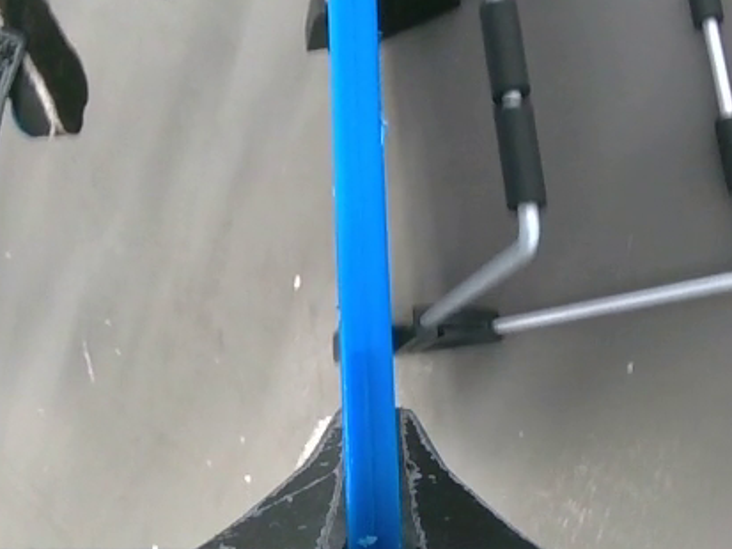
- Is the surface at (x=256, y=261) nearer the camera than the surface at (x=688, y=117) is? (yes/no)
- No.
- The surface at (x=210, y=115) is how far from the camera? Give it in centimetres. Write numbers in words.
- Forty centimetres.
- distance camera the surface at (x=116, y=29)
Give it in centimetres. Write numbers in words.
- Forty-six centimetres.
- How far away from the viewer does the surface at (x=190, y=211) sit? Give it in centimetres. Write numbers in words.
- Forty-one centimetres.
- If you measured straight from the surface at (x=688, y=117) to the surface at (x=612, y=52) with a ruler, what would you get? Give it in centimetres. Write numbers in words.
- Four centimetres.
